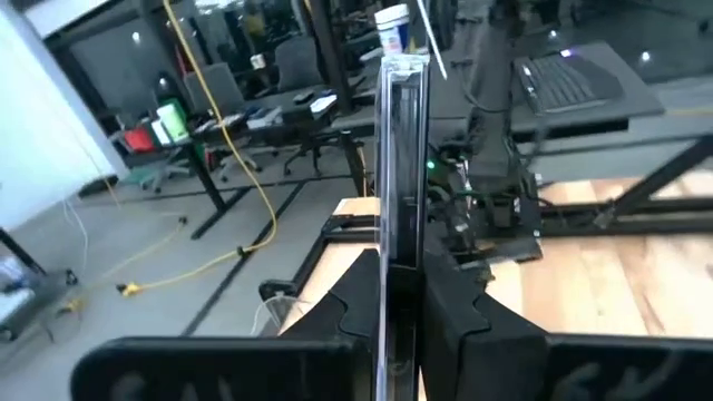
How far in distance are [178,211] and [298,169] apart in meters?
1.22

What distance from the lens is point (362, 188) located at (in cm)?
255.2

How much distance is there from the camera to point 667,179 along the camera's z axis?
1.725ft

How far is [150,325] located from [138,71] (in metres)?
2.81

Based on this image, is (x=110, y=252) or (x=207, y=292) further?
(x=110, y=252)

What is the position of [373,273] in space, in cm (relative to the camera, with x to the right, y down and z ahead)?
(0.3, 1.7, 8.7)

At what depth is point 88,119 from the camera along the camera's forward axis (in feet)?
13.33

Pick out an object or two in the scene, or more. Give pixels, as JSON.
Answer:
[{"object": "clear jewel case", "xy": [402, 167]}]

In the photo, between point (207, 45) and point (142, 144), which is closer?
point (142, 144)

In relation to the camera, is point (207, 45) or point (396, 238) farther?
point (207, 45)

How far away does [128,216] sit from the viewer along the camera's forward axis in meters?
3.71

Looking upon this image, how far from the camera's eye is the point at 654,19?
2.72 meters

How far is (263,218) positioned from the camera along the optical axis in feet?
9.32

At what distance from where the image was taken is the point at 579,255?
58.4cm

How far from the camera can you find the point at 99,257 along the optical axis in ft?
10.08

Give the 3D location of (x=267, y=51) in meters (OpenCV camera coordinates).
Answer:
(-0.895, -1.490, 3.512)

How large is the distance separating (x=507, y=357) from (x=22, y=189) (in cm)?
496.5

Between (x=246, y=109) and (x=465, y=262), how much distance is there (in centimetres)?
231.7
